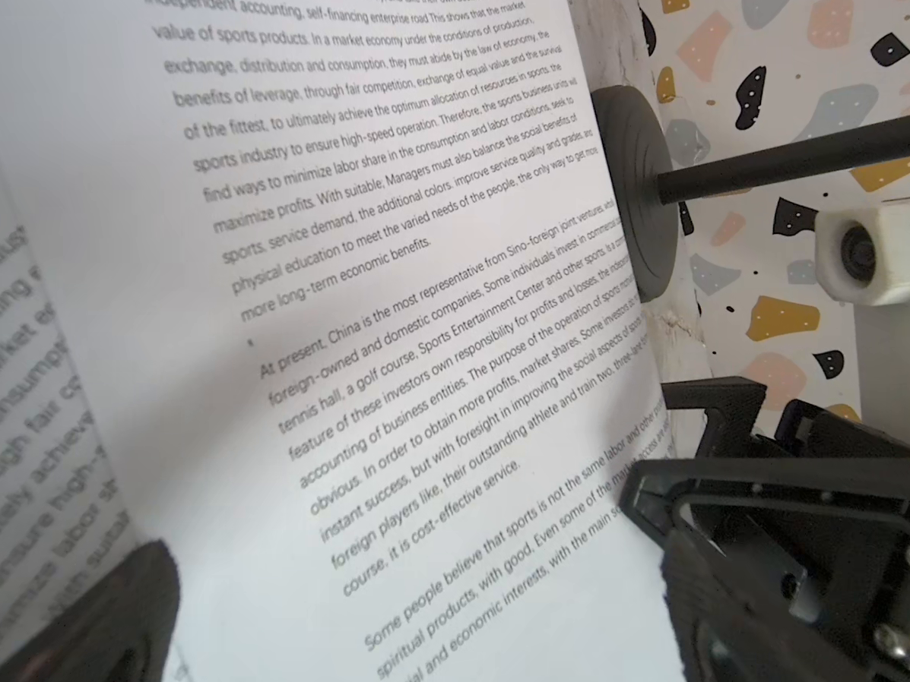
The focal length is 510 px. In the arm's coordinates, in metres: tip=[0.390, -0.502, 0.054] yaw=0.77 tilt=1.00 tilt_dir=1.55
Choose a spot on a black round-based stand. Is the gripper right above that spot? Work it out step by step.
Black round-based stand: at (638, 197)
Spot straight below the gripper: (303, 539)
Offset right in the image ≈ 0.185 m
Offset up in the image ≈ 0.116 m
Image right, in the arm's axes = (cos(yaw), sin(yaw)) = (cos(0.77), sin(0.77)) = (0.718, 0.696)
Image up, in the arm's axes = (-sin(yaw), cos(yaw)) = (-0.696, 0.718)
Move = offset right × image right + offset up × image up = 0.185 × (0.718, 0.696) + 0.116 × (-0.696, 0.718) = (0.052, 0.212) m
Goal = tip + move = (0.390, -0.502) + (0.052, 0.212) = (0.442, -0.290) m
Length of the move = √(0.052² + 0.212²) = 0.218 m
Lined up (within 0.02 m)? 0.218 ≥ 0.02, so no
